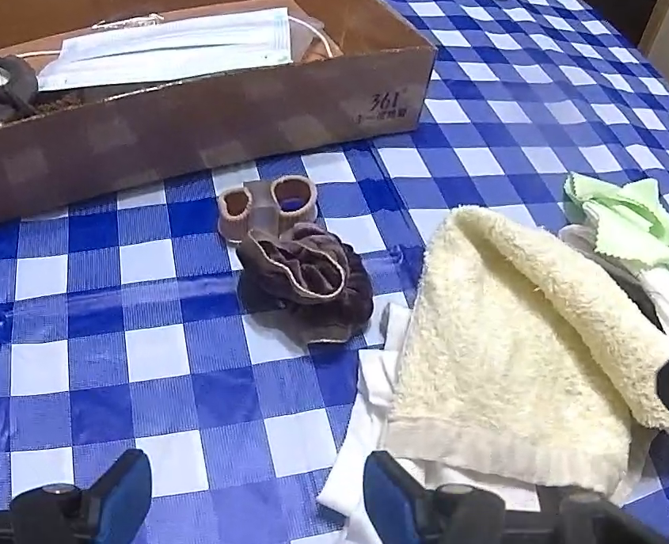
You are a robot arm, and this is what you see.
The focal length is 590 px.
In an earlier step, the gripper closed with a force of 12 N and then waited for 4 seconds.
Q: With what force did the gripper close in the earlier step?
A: 12 N
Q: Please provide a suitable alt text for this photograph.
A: Folded cloths, a dark gathered fabric item and an open box rest on a checkered tablecloth.
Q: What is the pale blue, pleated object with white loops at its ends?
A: It is a disposable face mask.
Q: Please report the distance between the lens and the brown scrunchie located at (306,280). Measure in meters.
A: 0.257 metres
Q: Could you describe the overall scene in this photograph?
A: A table is covered with a blue and white checkered cloth, and an open cardboard box stands at the upper left. A dark gathered fabric item and a small tan object with two openings lie near the middle, while several cloths are piled at the right. Parts of black and blue grippers are visible along the bottom edge.
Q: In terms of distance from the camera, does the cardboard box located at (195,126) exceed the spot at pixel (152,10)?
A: nope
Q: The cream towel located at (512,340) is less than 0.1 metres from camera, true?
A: nope
